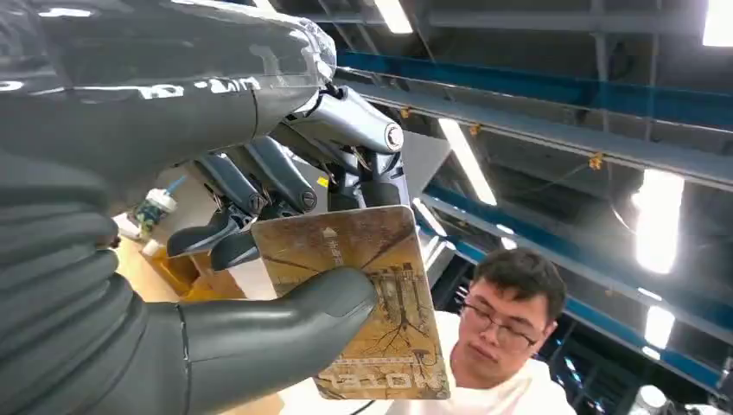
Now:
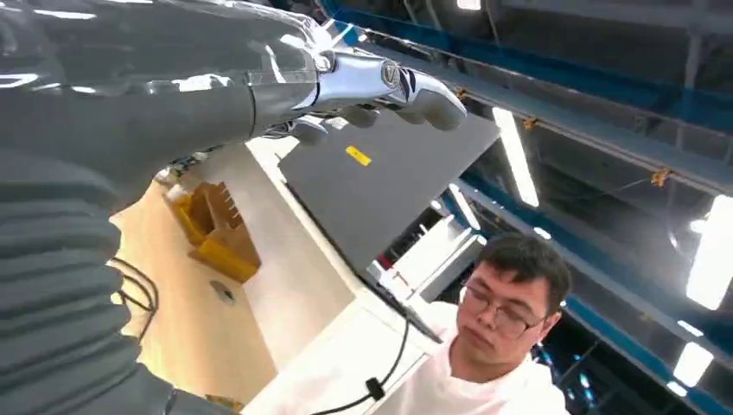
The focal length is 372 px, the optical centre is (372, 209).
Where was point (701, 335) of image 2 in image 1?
[660, 298]
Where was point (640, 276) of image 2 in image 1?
[597, 253]
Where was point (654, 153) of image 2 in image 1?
[587, 141]
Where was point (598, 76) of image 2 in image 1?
[527, 79]
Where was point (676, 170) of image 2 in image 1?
[608, 153]
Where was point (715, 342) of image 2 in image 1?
[673, 303]
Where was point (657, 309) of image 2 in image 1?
[617, 281]
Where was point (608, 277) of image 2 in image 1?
[570, 260]
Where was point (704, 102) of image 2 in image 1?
[618, 91]
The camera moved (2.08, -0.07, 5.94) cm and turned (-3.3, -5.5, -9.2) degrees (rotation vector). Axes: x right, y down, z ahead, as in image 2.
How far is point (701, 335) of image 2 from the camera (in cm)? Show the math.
Match in image 1: (660, 298)
Lens distortion: small
With the camera's turn undone = (660, 298) rotated by (3.3, 5.5, 9.2) degrees = (698, 333)
Disparity in x = 698 - 701 = -3 px, too small to triangulate
Estimated depth ~ 276.5 cm
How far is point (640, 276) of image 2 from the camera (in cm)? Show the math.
Match in image 1: (597, 253)
Lens distortion: small
With the camera's turn undone = (597, 253) rotated by (3.3, 5.5, 9.2) degrees = (638, 274)
Disparity in x = 638 - 640 = -2 px, too small to triangulate
Estimated depth ~ 313.5 cm
